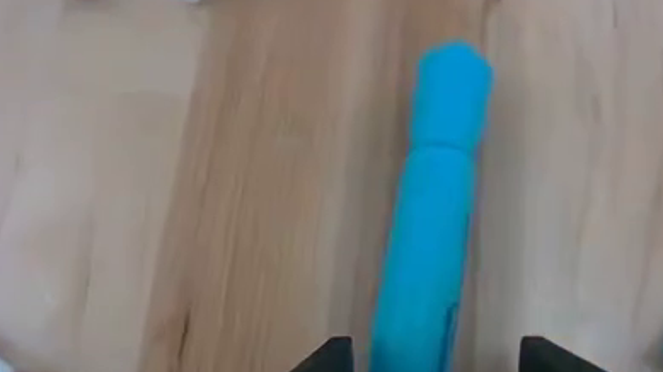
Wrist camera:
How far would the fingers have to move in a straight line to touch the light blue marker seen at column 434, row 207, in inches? It's 1.2 inches.
